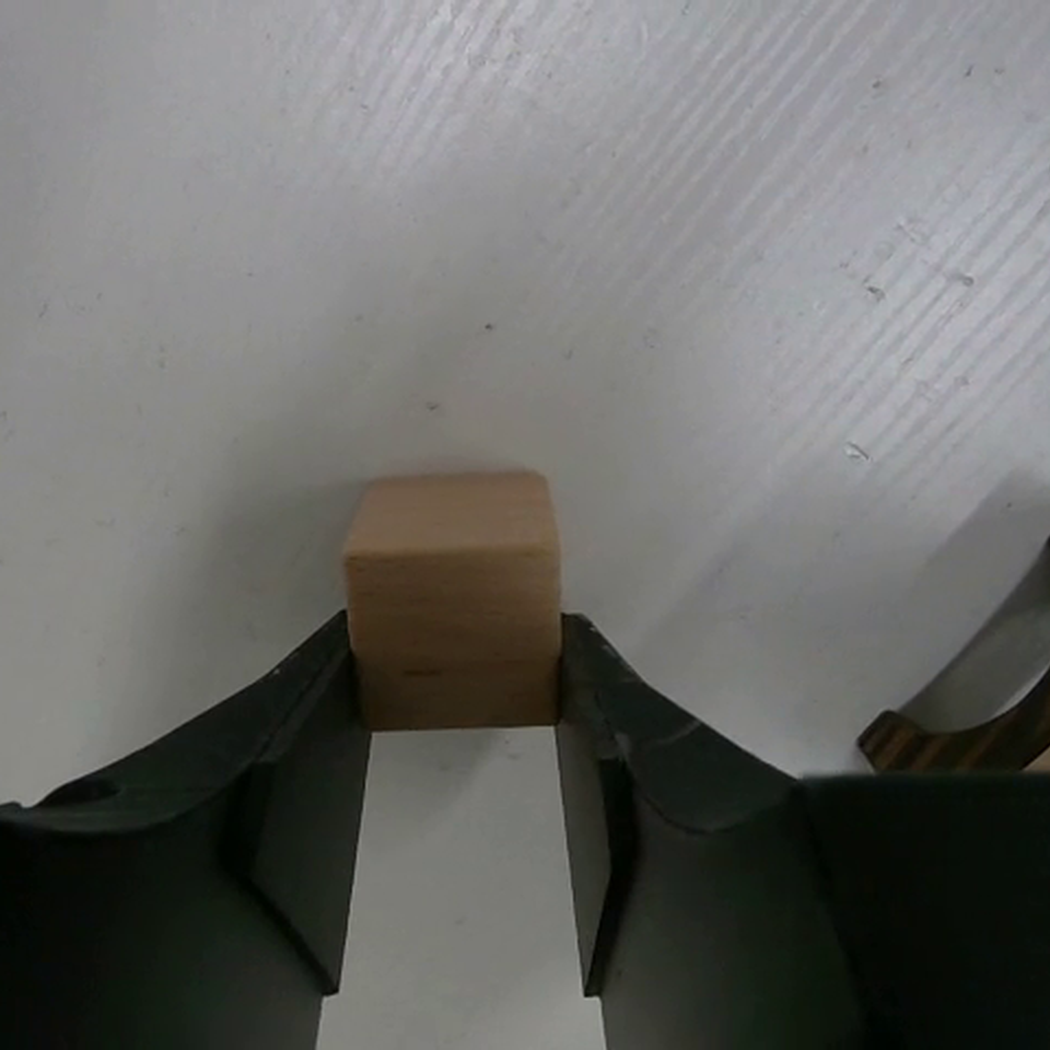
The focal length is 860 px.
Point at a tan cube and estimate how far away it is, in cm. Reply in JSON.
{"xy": [451, 556], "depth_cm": 11.6}
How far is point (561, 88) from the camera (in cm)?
11.9
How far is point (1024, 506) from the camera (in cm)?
14.5
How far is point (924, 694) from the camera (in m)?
0.159
